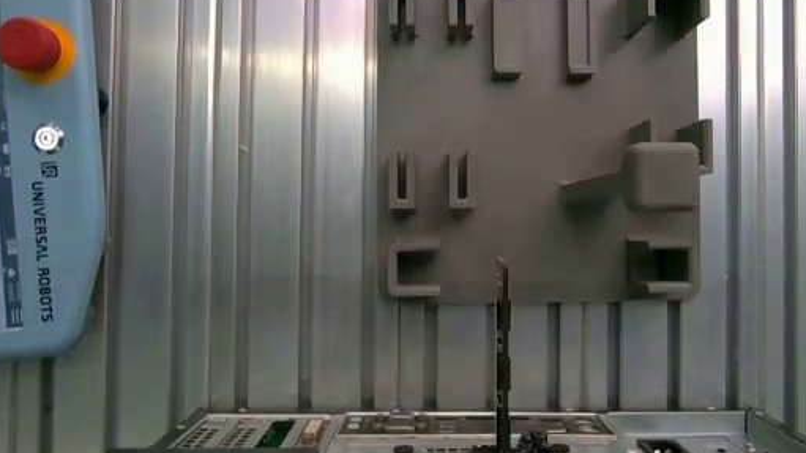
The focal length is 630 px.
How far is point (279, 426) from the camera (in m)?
0.35
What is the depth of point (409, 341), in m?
0.40
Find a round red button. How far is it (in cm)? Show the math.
Position in the image: (29, 46)
Edges: (27, 18), (27, 71)
Apparent size = 71 - 18 = 53 px
True size ≈ 2.9 cm
Distance from the camera = focal length * true size / apparent size = 630 * 2.9 / 53 = 34.5 cm
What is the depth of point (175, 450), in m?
0.27
